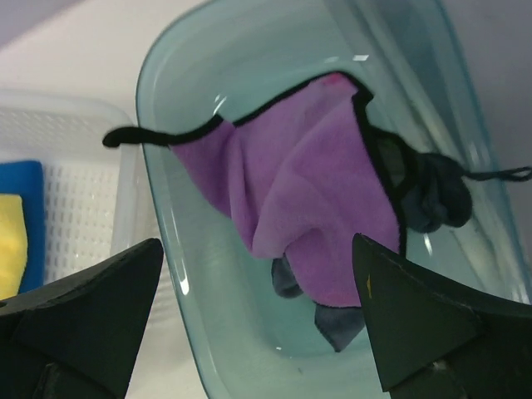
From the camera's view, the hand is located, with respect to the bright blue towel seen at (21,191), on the right.
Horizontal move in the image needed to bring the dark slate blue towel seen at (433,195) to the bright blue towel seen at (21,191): left.
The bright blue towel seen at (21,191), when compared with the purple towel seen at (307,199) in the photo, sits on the left.
